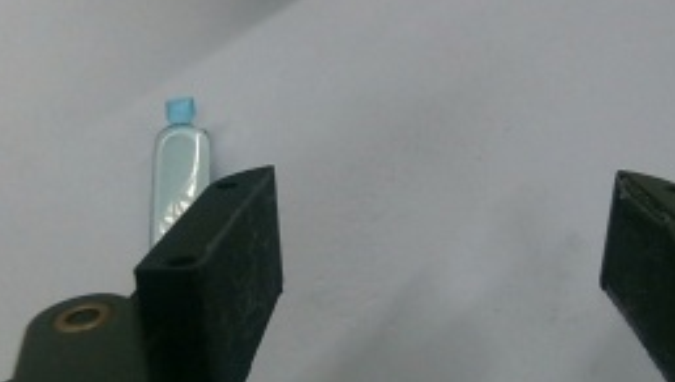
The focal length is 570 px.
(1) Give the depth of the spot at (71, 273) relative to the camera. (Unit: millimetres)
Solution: Estimated at 158mm.
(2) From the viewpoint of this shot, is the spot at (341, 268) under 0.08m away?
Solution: Nope
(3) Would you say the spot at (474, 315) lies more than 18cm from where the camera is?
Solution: Nope
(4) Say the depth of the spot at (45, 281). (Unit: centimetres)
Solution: Looks like 15.8cm.
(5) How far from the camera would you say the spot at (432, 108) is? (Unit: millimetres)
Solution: Approximately 170mm.
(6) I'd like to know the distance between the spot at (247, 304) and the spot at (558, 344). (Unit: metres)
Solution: Approximately 0.075m.
